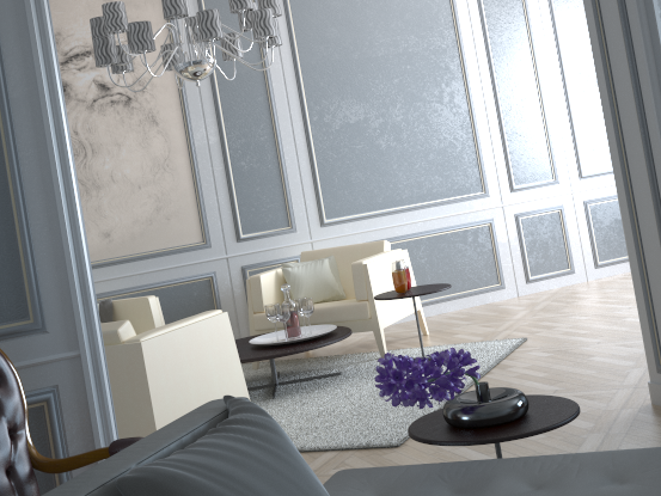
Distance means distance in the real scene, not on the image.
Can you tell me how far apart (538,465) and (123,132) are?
4.90 meters

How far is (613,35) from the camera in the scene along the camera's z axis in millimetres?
3830

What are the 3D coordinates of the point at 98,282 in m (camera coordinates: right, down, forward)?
(-1.44, 0.21, 6.61)

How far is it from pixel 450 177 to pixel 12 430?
5062mm

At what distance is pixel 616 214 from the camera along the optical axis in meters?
7.93

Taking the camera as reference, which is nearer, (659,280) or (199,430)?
(199,430)

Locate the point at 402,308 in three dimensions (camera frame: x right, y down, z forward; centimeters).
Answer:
(42, 36, 631)

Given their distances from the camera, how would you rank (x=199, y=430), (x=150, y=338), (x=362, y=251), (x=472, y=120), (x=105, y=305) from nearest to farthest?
(x=199, y=430) → (x=150, y=338) → (x=105, y=305) → (x=362, y=251) → (x=472, y=120)

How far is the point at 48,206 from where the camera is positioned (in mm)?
2970

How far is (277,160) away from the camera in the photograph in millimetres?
7014

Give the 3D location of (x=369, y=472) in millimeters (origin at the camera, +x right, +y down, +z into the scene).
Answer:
(87, 492, 2391)

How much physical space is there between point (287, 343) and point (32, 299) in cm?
261

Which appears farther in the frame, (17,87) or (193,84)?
(193,84)

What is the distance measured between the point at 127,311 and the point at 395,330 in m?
1.84

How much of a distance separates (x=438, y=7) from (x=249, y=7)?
2682 mm

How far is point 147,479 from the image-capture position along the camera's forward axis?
1403 mm

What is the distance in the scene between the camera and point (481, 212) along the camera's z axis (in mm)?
7533

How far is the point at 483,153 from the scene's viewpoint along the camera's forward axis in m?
7.54

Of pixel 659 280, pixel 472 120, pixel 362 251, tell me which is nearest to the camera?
pixel 659 280

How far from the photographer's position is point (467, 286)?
7493mm

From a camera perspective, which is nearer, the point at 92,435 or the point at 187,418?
the point at 187,418

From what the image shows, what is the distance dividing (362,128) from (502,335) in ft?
6.14

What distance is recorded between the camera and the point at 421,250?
290 inches
